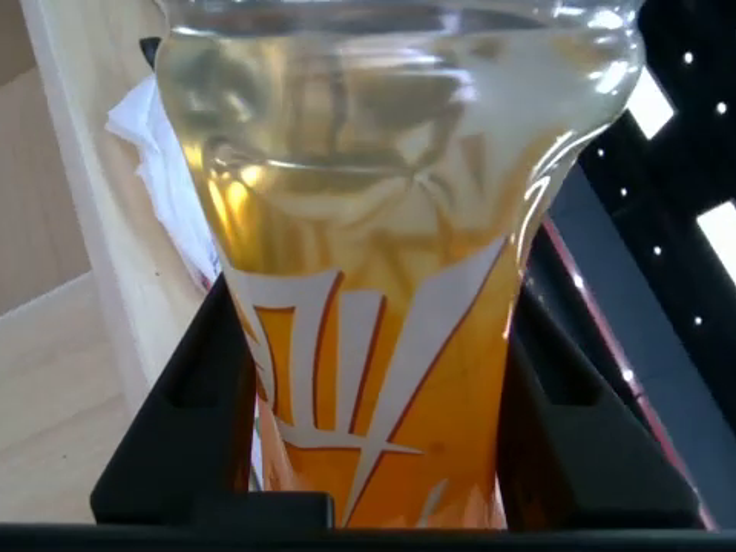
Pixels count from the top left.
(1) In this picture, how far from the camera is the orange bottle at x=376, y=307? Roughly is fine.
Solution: 8 centimetres.
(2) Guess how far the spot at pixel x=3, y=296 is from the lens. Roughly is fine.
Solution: 98 centimetres.
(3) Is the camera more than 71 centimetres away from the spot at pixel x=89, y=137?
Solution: Nope.
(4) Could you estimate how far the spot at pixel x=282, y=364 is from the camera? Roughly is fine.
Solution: 8 centimetres.
